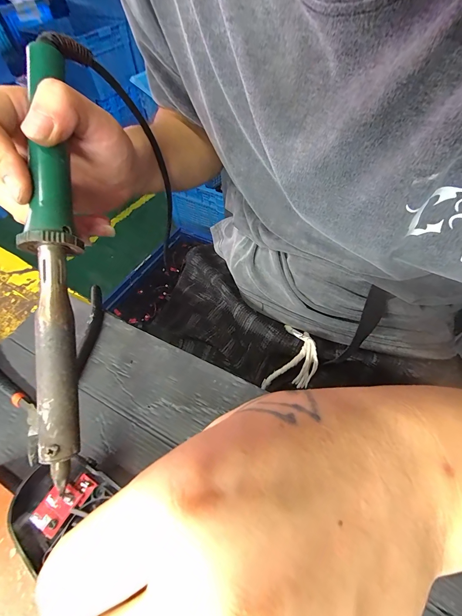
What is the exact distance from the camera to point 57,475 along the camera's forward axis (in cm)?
15.5

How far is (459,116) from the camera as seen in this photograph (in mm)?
138

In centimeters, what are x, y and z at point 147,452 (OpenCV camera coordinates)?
(-6.0, 10.5, 20.0)

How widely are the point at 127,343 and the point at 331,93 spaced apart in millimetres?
246

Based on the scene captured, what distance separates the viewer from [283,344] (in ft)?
1.038

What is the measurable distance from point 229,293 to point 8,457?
10.14 inches

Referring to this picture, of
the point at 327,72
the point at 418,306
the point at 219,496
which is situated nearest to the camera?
the point at 219,496

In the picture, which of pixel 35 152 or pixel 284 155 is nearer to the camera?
pixel 35 152

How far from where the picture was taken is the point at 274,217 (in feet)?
0.984

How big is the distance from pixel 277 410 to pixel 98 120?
0.657 feet

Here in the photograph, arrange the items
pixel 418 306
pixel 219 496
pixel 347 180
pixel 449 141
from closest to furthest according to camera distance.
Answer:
1. pixel 219 496
2. pixel 449 141
3. pixel 347 180
4. pixel 418 306

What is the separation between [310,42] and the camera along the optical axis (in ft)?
0.560

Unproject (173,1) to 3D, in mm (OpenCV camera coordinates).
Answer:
(-43, -231, 208)

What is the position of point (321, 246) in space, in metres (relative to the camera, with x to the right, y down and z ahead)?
(0.095, -0.065, 0.292)

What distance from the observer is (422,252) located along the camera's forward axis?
226mm

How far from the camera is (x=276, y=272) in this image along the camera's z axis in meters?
0.336

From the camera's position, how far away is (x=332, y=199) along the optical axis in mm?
223

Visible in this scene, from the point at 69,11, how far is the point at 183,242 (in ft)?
6.133

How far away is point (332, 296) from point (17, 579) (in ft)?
1.057

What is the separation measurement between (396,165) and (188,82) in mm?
206

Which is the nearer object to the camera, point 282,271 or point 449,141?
point 449,141

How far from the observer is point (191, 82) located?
25.7 cm

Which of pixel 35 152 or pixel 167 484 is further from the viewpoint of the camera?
pixel 35 152
